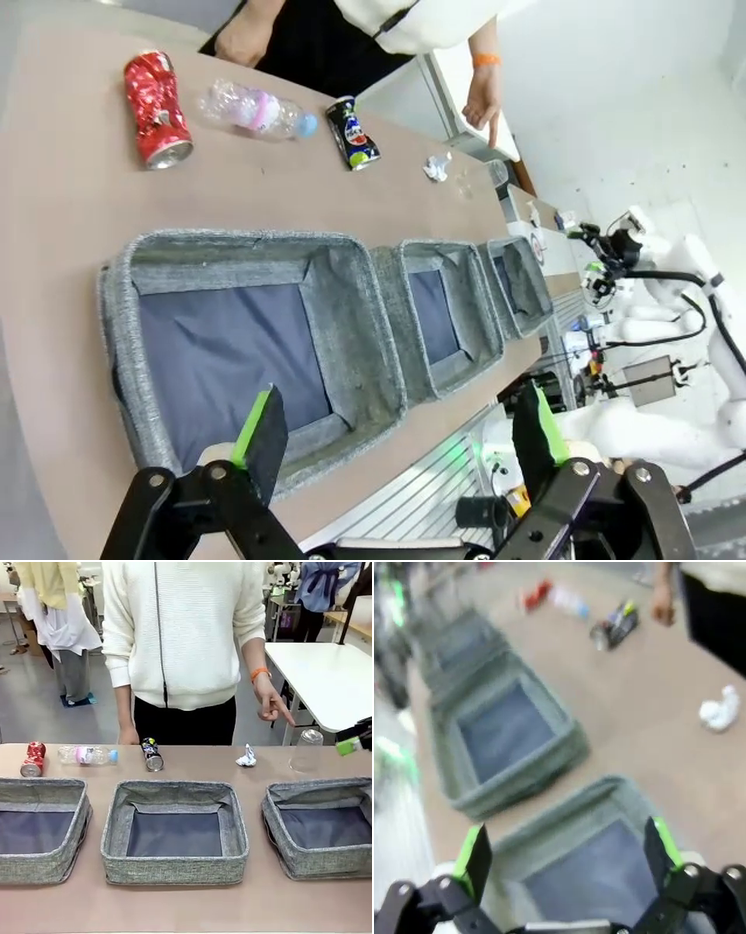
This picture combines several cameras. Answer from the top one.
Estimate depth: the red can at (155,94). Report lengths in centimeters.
Depth: 36 centimeters.
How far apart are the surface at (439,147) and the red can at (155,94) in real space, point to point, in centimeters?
roughly 74 centimeters
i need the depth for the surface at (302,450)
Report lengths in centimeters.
Close to 43 centimeters.
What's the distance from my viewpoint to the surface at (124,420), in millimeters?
I'd say 286 millimeters.
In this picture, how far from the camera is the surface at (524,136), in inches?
The surface at (524,136) sits about 150 inches away.
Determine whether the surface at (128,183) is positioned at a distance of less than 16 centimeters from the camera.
No
